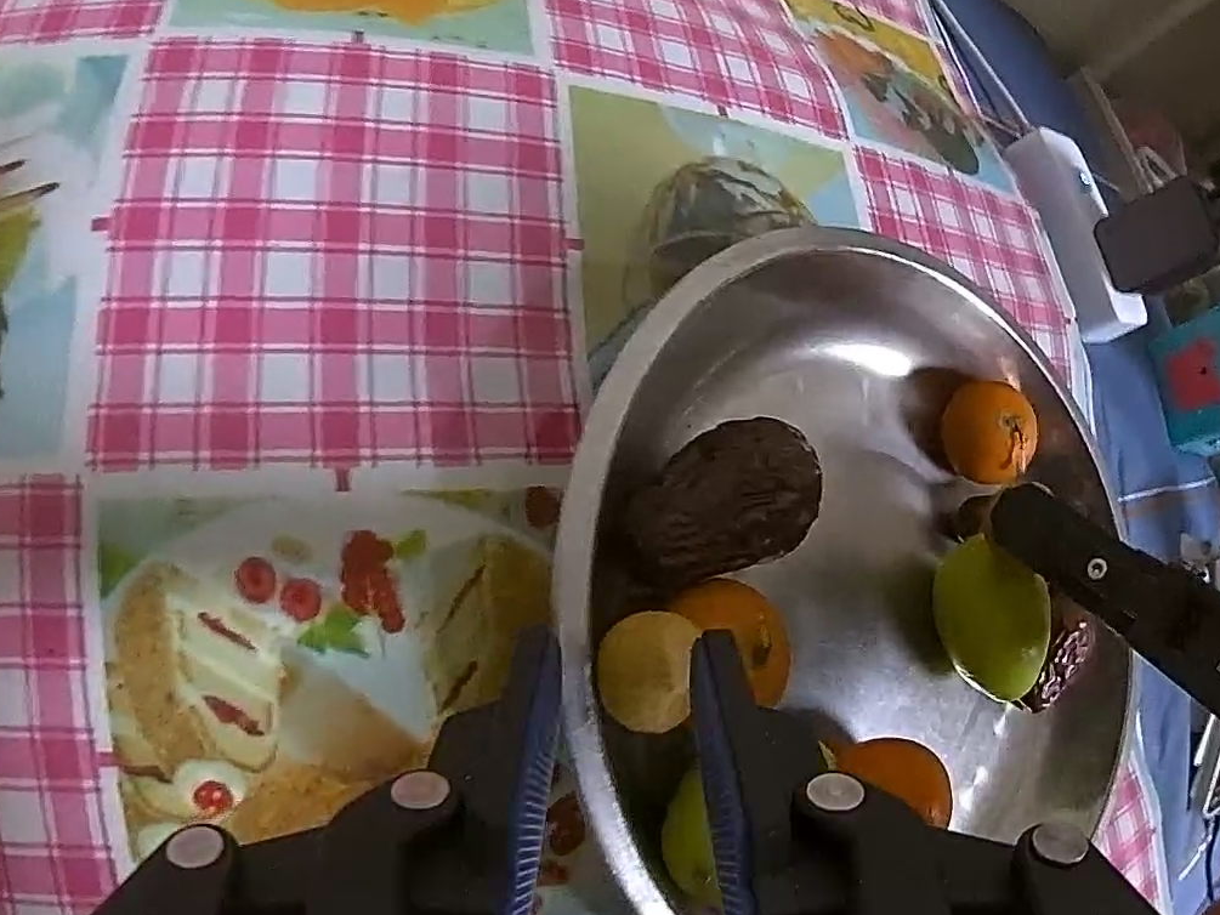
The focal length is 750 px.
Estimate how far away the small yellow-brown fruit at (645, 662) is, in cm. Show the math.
Physical size ≈ 2.5 cm
Endpoints: (636, 732), (653, 610)
Size in pixels = √((653 - 636)² + (732 - 610)²) = 123 px
Depth = focal length × physical size / size in pixels = 750 × 2.5 / 123 = 15.2 cm
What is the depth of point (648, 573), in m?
0.17
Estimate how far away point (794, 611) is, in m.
0.20
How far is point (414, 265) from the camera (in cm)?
18.2
